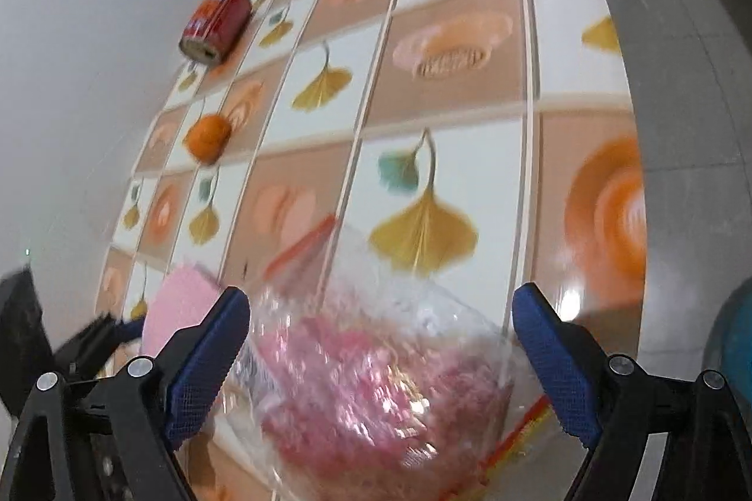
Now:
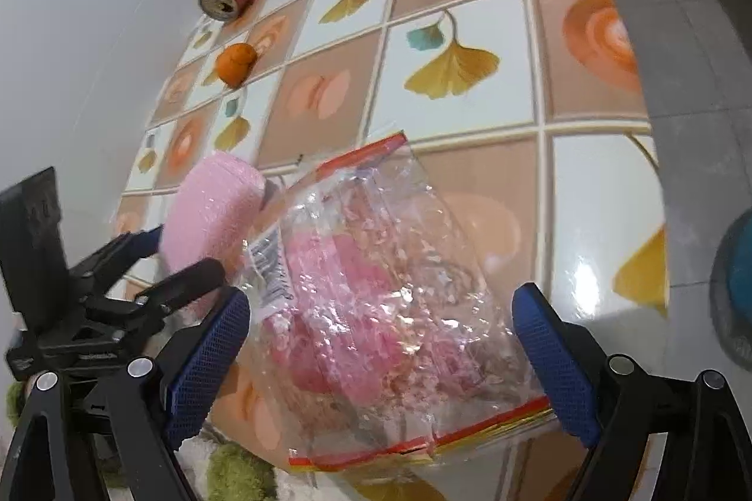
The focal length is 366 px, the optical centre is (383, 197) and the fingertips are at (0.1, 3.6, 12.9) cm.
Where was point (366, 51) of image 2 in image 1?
[334, 170]
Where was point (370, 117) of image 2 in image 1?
[330, 269]
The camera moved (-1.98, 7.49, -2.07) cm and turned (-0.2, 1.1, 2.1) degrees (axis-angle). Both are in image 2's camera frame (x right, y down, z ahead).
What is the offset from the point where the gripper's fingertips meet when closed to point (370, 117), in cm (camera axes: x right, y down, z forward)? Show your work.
Same point in image 1: (330, 269)
Lens distortion: small
With the camera's turn undone = (330, 269) rotated by (0.2, -1.1, -2.1) degrees = (326, 270)
Shift in y = 270 - 117 = 153 px
Pixels from centre = 270 - 197 = 73 px
Depth = (focal length × move down - pixels from centre × move ahead) / shift = (366 × 7.49 - 73 × (-2.07)) / 153 = (2741.34 - (-151.11)) / 153 = 2892.45 / 153 = 18.9 cm
Right of the camera = (x - centre x) × depth / focal length = (370 - 383) × 18.9 / 366 = -0.7 cm
Down from the camera = (y - centre y) × depth / focal length = (117 - 197) × 18.9 / 366 = -4.1 cm
Offset = (right, down, depth) - fingertips = (-0.7, -4.1, 18.9) - (0.1, 3.6, 12.9) = (-0.8, -7.7, 6.0) cm
If I closed now, would that point be between the fingertips? no
